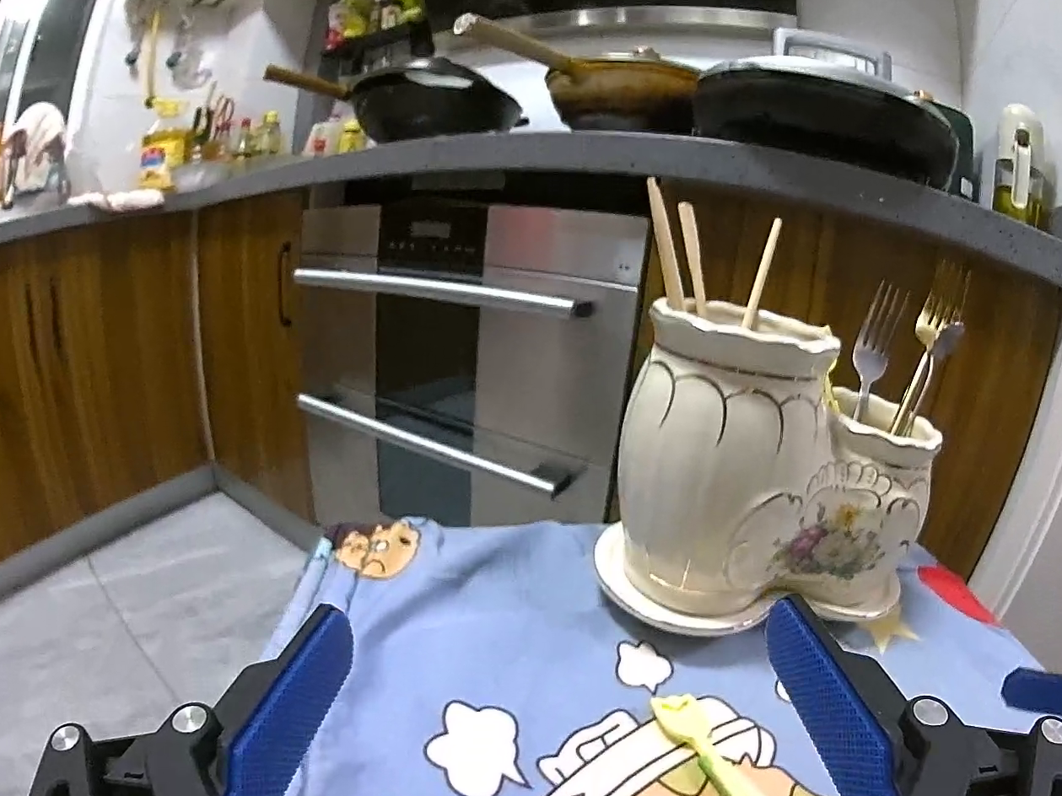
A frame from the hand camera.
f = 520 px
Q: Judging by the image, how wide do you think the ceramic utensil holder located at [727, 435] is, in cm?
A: 8.3 centimeters or so.
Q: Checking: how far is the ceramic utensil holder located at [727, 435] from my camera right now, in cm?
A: The ceramic utensil holder located at [727, 435] sits about 18.8 centimeters away.
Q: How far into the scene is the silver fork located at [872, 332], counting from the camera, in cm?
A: I'd estimate 26.8 centimeters.
